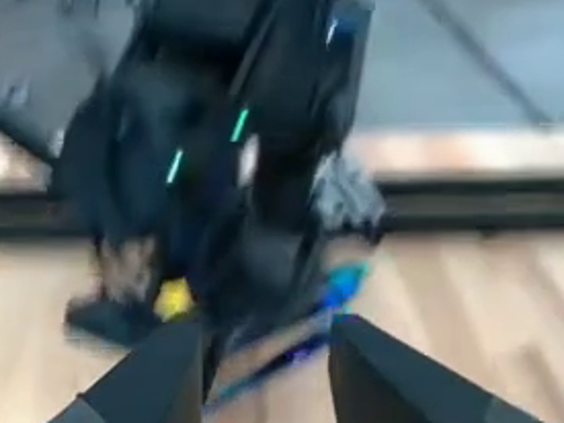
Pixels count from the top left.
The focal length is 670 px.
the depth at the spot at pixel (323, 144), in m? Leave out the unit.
0.562
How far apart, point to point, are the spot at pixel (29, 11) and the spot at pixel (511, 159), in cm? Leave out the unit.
340.9
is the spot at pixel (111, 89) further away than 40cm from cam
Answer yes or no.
No
